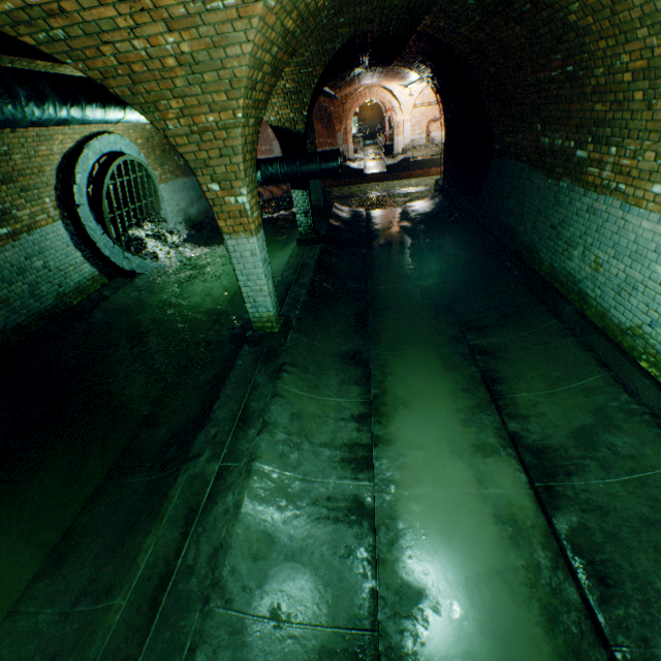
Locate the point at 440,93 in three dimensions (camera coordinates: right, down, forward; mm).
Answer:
(3734, -8046, 11219)

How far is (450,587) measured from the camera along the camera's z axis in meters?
2.88

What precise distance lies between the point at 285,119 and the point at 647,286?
7.64m

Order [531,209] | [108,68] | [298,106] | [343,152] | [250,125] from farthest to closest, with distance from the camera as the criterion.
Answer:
[343,152], [298,106], [531,209], [250,125], [108,68]

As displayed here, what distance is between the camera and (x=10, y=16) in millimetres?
2650

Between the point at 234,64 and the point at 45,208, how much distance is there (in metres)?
6.16

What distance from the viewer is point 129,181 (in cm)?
858

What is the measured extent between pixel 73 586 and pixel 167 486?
1059 mm

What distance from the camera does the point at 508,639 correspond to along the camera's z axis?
101 inches

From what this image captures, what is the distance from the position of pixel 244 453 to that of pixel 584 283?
5157 mm

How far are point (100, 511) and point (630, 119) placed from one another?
7.31 metres

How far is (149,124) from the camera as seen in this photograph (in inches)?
375

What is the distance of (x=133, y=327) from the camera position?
7367mm

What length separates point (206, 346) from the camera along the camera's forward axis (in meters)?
6.36

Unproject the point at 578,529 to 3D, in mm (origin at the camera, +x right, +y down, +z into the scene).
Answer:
(2261, 1809, 3008)

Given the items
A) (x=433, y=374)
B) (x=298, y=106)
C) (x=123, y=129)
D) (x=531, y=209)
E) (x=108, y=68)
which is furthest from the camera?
(x=123, y=129)

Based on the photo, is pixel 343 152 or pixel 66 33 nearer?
pixel 66 33

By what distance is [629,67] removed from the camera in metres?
3.41

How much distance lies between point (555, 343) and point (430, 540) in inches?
134

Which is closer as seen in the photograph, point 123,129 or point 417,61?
point 123,129

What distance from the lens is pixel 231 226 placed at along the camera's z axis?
4.48m

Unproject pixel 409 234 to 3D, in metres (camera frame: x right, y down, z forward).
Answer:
(2.59, -3.13, 10.83)
